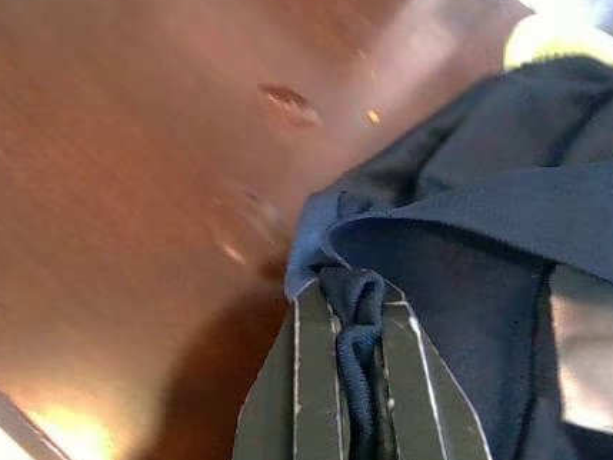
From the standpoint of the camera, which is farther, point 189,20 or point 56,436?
point 189,20

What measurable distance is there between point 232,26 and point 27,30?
0.340 feet

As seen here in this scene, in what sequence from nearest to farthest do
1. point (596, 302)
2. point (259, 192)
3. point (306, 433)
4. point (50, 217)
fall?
1. point (306, 433)
2. point (596, 302)
3. point (50, 217)
4. point (259, 192)

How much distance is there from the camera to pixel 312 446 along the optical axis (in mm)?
67

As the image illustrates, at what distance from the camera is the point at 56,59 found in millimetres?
231

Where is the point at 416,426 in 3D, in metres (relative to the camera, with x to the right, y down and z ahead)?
(0.013, 0.024, 0.071)

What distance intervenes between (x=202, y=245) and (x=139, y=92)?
3.00 inches

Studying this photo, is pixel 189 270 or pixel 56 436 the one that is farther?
pixel 189 270

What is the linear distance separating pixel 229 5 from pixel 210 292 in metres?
0.177

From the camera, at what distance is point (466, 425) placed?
7.2cm

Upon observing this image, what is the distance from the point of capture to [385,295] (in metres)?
0.094

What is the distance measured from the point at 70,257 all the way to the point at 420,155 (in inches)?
4.71

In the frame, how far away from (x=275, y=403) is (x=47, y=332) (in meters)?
0.117

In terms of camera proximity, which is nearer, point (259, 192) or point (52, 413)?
point (52, 413)

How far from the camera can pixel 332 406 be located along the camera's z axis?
0.072 m

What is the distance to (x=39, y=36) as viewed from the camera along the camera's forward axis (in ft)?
0.761

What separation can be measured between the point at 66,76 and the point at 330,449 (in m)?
0.207

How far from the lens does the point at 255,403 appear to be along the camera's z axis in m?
0.073

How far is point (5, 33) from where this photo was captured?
0.735 ft

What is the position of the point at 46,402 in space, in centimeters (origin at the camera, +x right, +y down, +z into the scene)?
(-6.9, 4.6, 15.6)

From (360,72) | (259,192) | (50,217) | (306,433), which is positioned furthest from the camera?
(360,72)

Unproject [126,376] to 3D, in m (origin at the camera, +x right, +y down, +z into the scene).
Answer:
(-0.052, 0.042, 0.170)

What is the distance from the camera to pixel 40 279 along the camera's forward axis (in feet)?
0.571
